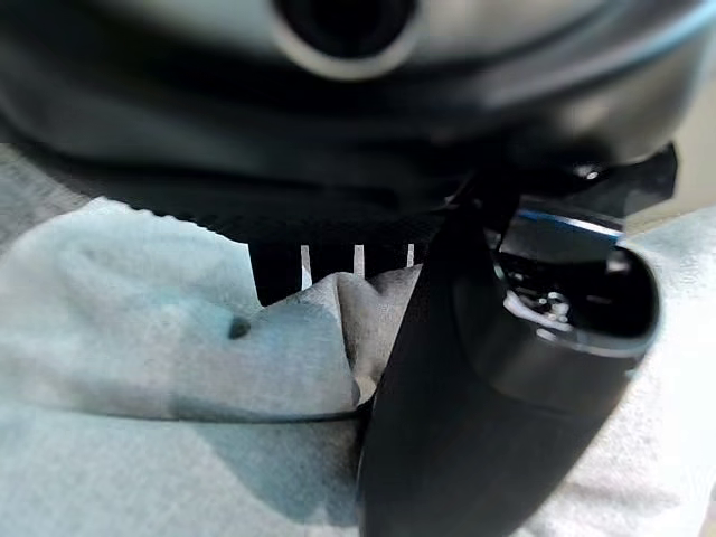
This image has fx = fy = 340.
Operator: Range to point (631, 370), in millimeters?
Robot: 64
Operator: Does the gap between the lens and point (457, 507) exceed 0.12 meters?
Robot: No
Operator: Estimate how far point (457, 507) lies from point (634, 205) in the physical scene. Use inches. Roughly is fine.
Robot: 3
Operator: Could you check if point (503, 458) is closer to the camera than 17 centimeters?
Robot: Yes
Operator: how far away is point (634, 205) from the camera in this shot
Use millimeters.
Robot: 64
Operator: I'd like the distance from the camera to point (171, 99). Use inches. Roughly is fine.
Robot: 2
